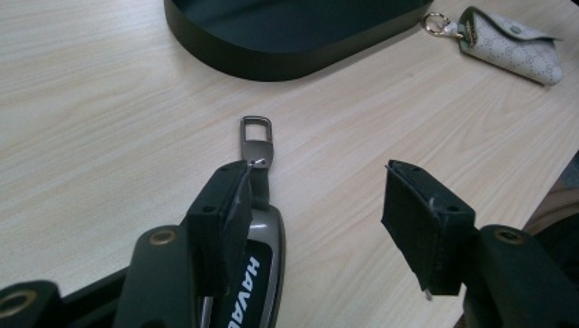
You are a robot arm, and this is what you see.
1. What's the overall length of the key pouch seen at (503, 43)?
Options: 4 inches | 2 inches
4 inches
